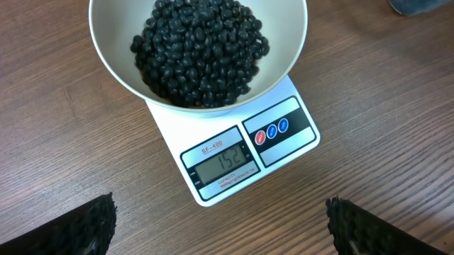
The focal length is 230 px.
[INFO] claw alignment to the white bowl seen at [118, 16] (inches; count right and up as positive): -4, +3
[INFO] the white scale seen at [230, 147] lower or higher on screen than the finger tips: higher
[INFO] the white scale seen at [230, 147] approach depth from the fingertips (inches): 5
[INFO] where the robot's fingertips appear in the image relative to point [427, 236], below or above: above
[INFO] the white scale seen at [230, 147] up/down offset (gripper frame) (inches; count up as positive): -2
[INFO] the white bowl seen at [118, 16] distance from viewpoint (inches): 8
